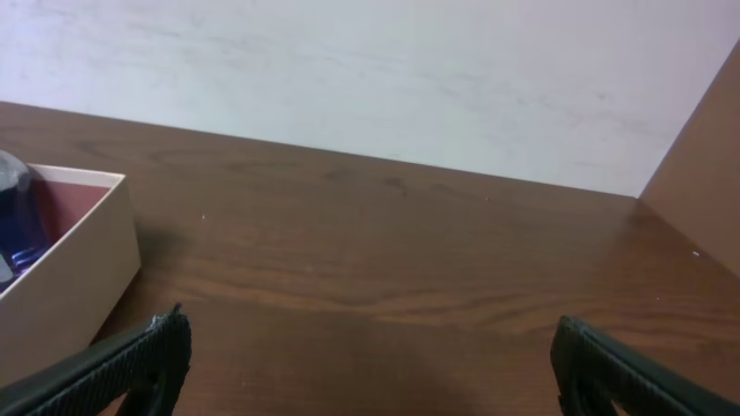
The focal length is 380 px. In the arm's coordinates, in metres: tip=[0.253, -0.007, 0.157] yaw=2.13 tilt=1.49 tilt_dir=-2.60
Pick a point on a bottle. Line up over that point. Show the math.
Bottle: pixel (24, 240)
Going straight down, the gripper lands: below the image
Offset right in the image ≈ -0.237 m
Offset up in the image ≈ 0.158 m
Image right, in the arm's axes = (cos(yaw), sin(yaw)) = (cos(2.13), sin(2.13)) = (-0.531, 0.848)
Image up, in the arm's axes = (-sin(yaw), cos(yaw)) = (-0.848, -0.531)
Move = offset right × image right + offset up × image up = -0.237 × (-0.531, 0.848) + 0.158 × (-0.848, -0.531) = (-0.008, -0.285) m
Target = tip + move = (0.253, -0.007) + (-0.008, -0.285) = (0.245, -0.292) m
Distance to move = √((-0.008)² + (-0.285)²) = 0.285 m
Lined up already (within 0.02 m)? 0.285 ≥ 0.02, so no
